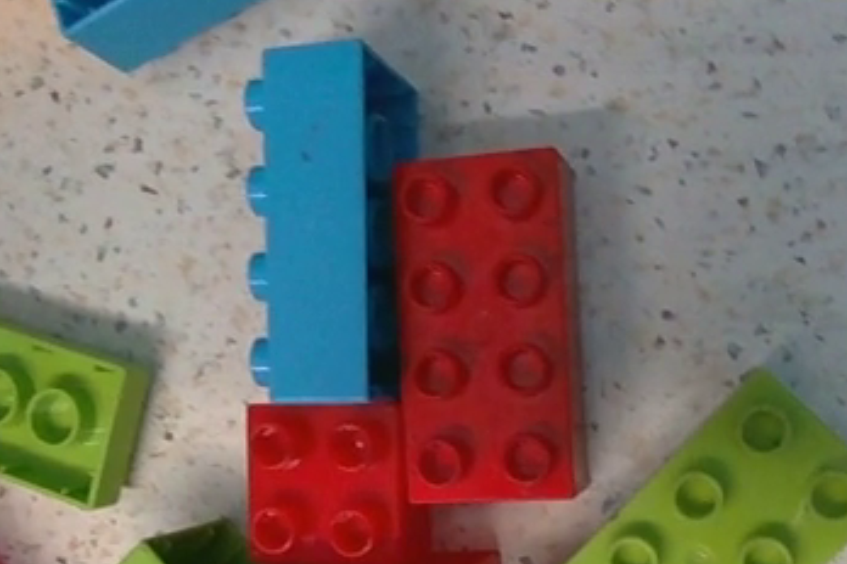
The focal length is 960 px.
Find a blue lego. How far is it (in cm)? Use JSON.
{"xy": [317, 220], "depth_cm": 16.8}
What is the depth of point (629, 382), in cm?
18.8
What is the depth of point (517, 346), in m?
0.170
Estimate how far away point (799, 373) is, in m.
0.181
